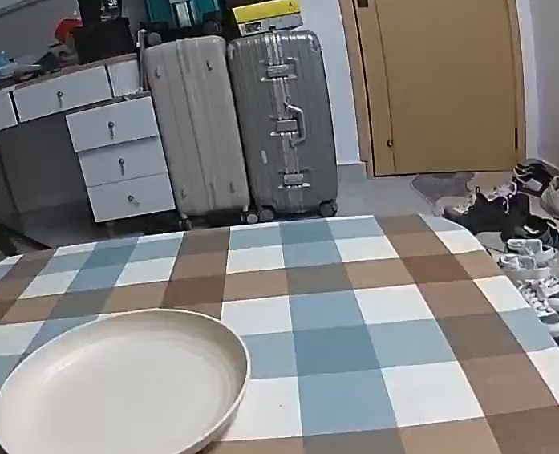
- How far off is point (x=204, y=351) from whoever took this picture (meters)?
= 0.39
- Point (x=309, y=91) from point (x=274, y=212), distance (meters)?
= 0.51
- How far is point (x=274, y=212) from me, looking through this camera (meters)?
= 1.99
- What's the range from the camera to point (x=309, y=91) (meters)?
= 1.83
- Distance of point (x=46, y=95) from camera < 1.2 m?
= No.
- How far does the camera sit from point (x=285, y=419) (meters)?
= 0.32
- What's the depth of point (x=438, y=29) in this frame (meters)?
= 2.27
- Now find how far point (x=204, y=351) is from point (x=285, y=419). Give it in meters.
= 0.10
